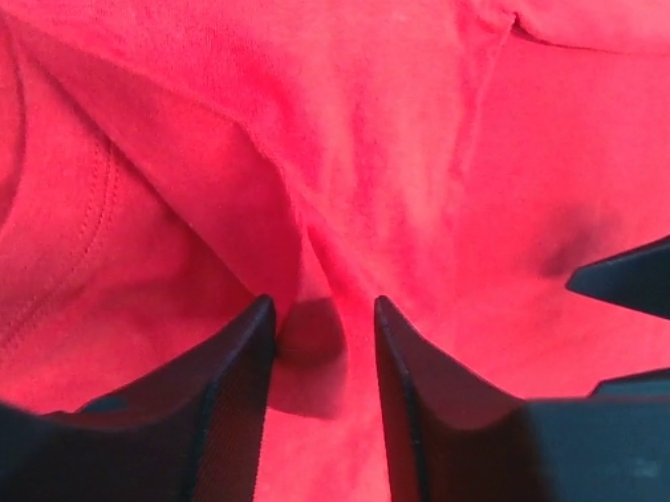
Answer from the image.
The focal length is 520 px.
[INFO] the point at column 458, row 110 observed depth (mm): 211
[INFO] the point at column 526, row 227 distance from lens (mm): 255
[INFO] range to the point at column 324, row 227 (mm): 190
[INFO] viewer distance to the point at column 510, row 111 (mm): 228
